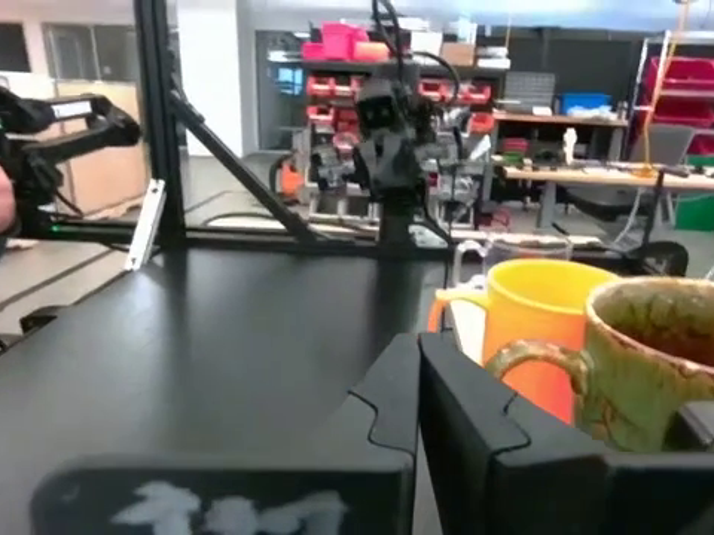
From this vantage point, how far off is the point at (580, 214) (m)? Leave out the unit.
3.62

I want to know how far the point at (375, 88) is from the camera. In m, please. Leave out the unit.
0.56

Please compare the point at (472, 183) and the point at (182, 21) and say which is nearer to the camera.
point at (472, 183)

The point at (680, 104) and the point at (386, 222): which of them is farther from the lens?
point at (680, 104)

